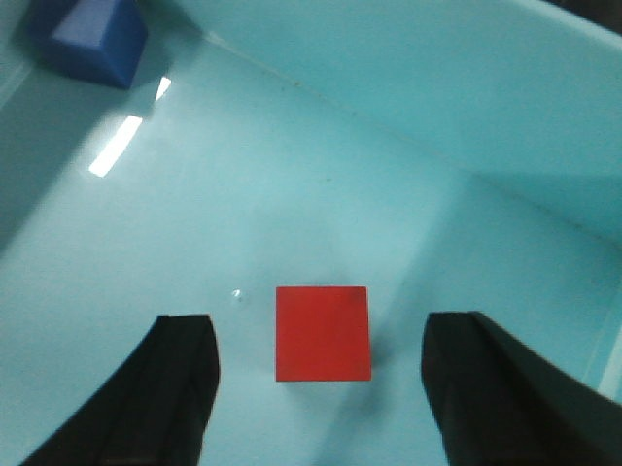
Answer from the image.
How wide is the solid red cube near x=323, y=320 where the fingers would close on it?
3.6 cm
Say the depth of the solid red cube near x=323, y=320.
18.9 cm
